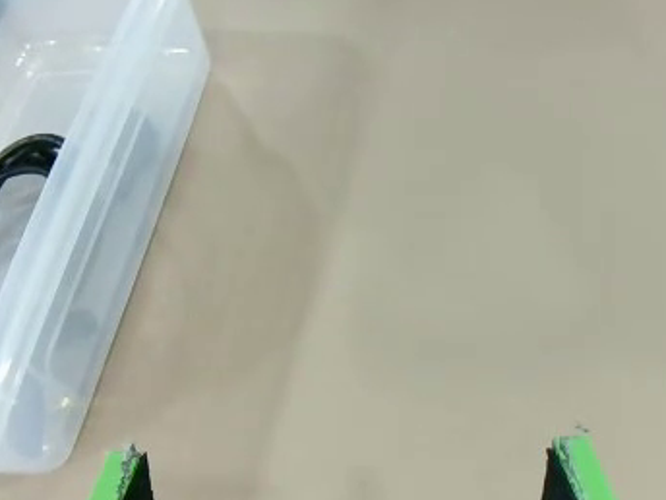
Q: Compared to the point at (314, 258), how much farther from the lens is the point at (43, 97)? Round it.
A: 4 inches
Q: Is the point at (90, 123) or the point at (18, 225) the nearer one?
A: the point at (90, 123)
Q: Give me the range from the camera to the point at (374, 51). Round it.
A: 17 inches
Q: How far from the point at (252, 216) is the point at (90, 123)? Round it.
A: 5 inches
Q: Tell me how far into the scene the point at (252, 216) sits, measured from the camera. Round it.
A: 16 inches
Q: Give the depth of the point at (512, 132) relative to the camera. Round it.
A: 16 inches
